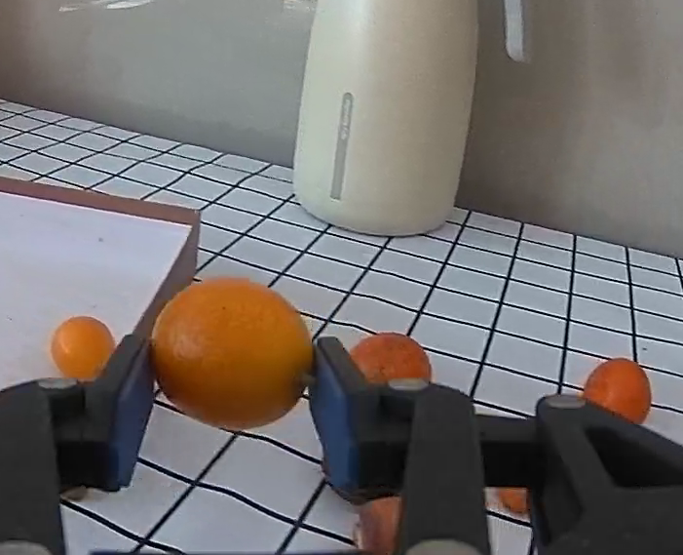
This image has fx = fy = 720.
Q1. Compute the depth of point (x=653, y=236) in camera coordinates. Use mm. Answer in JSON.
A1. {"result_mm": 616}

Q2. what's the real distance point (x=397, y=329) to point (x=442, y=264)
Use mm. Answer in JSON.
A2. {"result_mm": 103}

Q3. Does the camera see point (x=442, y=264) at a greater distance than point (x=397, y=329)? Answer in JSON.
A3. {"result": true}

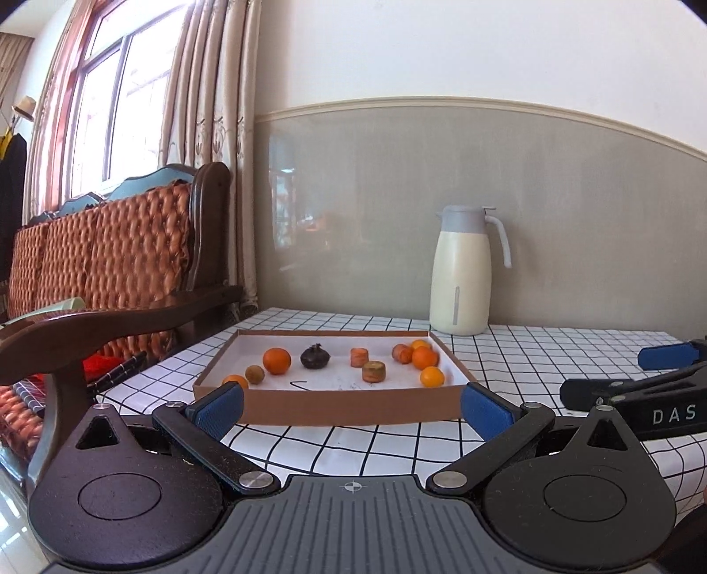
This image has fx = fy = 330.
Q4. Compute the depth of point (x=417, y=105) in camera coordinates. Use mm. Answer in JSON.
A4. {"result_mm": 724}

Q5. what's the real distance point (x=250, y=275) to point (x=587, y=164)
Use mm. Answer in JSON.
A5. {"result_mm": 965}

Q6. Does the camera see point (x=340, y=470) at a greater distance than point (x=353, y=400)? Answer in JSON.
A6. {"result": false}

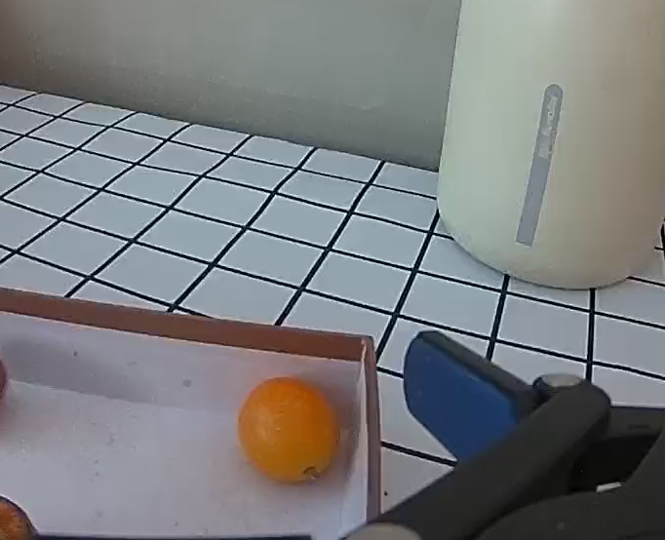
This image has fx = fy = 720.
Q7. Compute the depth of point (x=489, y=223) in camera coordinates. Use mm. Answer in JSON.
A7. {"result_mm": 363}

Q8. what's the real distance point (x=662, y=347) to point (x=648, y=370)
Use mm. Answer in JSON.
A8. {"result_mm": 22}

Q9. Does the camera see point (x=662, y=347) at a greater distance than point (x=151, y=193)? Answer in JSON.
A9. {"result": false}

